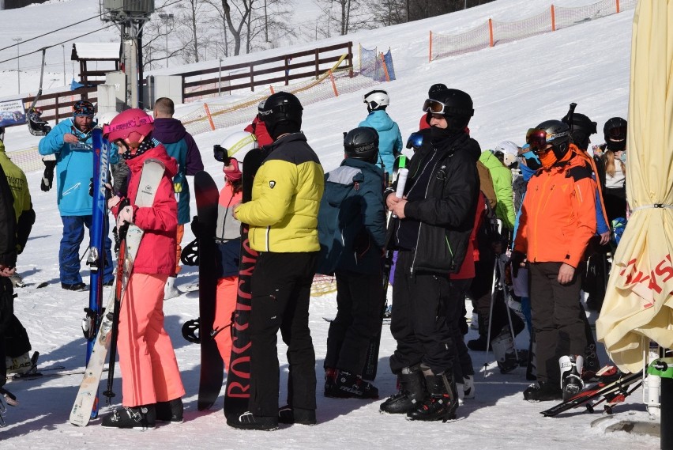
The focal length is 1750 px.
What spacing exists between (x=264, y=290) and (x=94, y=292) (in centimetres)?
124

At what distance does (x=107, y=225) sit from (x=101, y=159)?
0.51m

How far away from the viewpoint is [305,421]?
33.7ft

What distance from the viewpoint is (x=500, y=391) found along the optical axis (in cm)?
1232

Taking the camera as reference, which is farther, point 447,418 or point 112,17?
point 112,17

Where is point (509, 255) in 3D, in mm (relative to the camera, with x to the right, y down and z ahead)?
(1448, 258, 14700)

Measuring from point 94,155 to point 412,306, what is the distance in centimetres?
217

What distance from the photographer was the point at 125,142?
1014cm

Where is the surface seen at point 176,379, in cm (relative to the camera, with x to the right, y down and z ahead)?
(-94, 90, 1025)

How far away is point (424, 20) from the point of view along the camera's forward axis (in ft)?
253

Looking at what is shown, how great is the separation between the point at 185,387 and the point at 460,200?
3.03 metres

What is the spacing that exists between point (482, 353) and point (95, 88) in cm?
4356

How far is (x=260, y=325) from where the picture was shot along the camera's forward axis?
9955 mm

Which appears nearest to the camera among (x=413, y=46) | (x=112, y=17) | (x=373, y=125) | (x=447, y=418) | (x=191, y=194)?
(x=447, y=418)

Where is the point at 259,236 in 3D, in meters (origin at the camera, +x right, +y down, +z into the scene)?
(-0.43, 0.06, 9.89)

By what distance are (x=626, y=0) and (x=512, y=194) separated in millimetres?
43847

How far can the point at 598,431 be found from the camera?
9820 mm

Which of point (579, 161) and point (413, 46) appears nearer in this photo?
point (579, 161)

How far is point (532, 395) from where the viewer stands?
11.6m

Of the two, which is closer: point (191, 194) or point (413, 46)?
point (191, 194)

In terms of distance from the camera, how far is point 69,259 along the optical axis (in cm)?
1816

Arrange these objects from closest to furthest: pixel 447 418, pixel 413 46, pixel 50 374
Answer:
pixel 447 418 < pixel 50 374 < pixel 413 46

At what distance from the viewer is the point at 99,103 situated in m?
46.1
